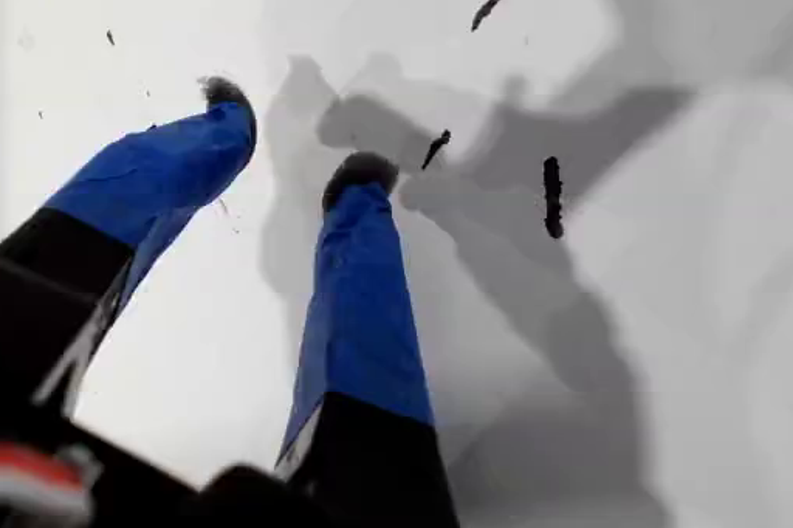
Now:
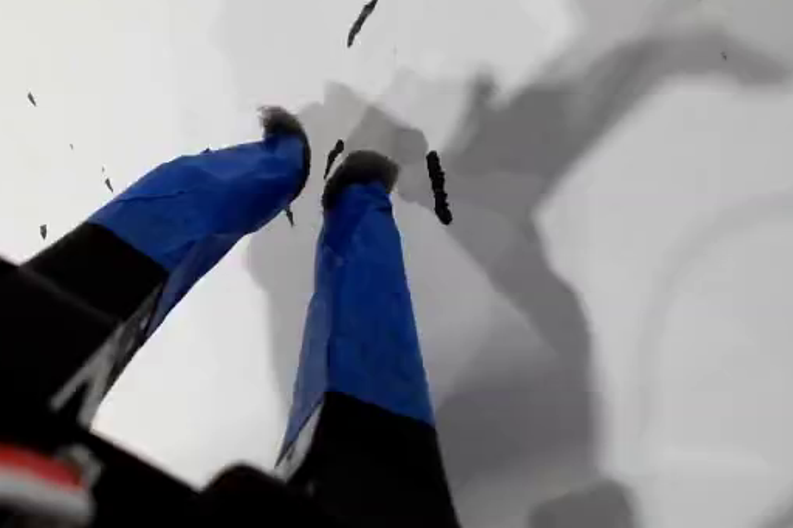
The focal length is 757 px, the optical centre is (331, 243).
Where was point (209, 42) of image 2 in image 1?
[316, 12]
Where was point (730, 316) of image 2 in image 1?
out of view
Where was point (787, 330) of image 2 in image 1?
out of view
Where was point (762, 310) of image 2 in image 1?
out of view
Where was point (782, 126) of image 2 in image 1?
out of view
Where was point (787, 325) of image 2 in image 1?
out of view
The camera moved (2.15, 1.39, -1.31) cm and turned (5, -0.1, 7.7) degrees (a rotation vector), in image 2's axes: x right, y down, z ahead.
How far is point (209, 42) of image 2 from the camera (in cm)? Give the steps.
Same point in image 1: (316, 12)
Lens distortion: small
With the camera's turn undone = (316, 12) rotated by (-5, 0.1, -7.7) degrees = (292, 86)
Shift in x = 292 - 209 = 83 px
Pixels from centre = 292 - 331 = -39 px
Depth = (focal length * move right - pixels from centre * move ahead) / shift = (757 * 2.15 - (-39) * (-1.31)) / 83 = (1627.55 - 51.09) / 83 = 1576.46 / 83 = 19.0 cm
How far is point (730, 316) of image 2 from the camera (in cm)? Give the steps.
Same point in image 1: out of view, so can't triangulate
Estimated depth ~ 15.4 cm
